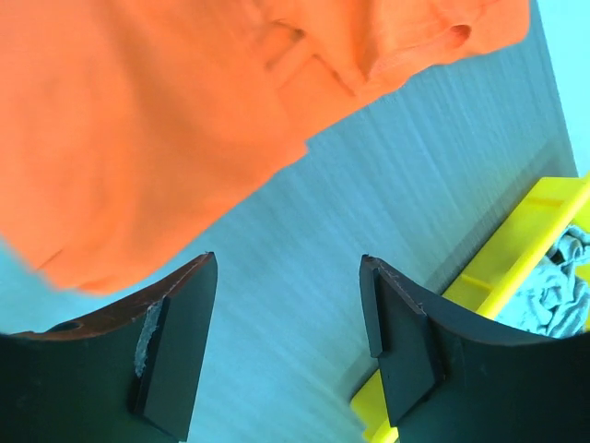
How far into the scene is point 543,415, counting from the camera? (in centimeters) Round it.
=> about 5 centimeters
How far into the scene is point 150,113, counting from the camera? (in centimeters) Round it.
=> about 20 centimeters
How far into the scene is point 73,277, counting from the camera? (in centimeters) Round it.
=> about 18 centimeters
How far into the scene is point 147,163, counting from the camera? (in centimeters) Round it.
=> about 20 centimeters
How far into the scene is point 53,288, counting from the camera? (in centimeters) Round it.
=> about 21 centimeters
